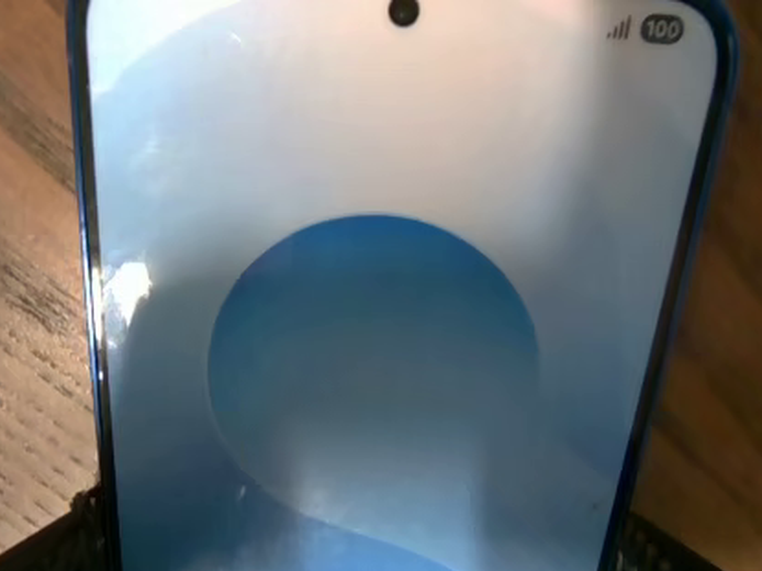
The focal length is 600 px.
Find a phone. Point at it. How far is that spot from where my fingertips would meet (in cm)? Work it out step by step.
Where the fingertips would meet: pixel (356, 541), depth ≈ 9.5 cm
Phone: pixel (392, 177), depth ≈ 6.9 cm
Ahead = object depth - fingertip depth = 6.9 - 9.5 = -2.6 cm
Right of the fingertips ≈ 0.4 cm
Down from the fingertips ≈ -5.1 cm
Straight-line distance = sqrt(ahead^2 + right^2 + down^2) = sqrt((-2.6)^2 + 0.4^2 + (-5.1)^2) = 5.7 cm
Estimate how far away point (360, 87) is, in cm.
6.7
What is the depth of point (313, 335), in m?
0.074
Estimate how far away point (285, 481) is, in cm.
8.0
